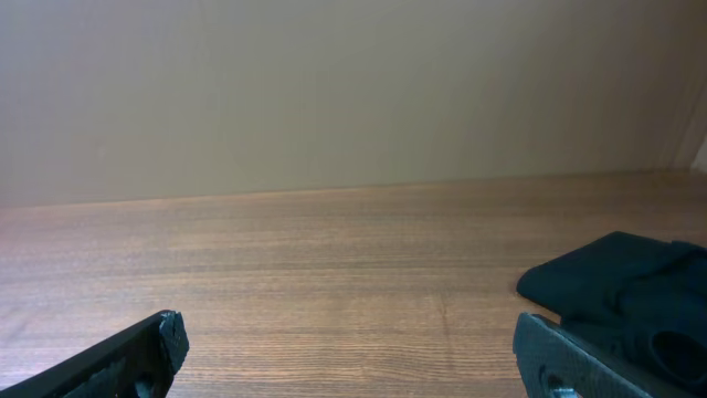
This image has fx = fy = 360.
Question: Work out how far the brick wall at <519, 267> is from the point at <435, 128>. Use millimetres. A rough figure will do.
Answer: The camera can't see the brick wall from here.

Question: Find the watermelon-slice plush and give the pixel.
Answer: The camera can't see the watermelon-slice plush from here.

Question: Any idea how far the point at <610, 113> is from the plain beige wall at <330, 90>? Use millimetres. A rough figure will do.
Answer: 437mm

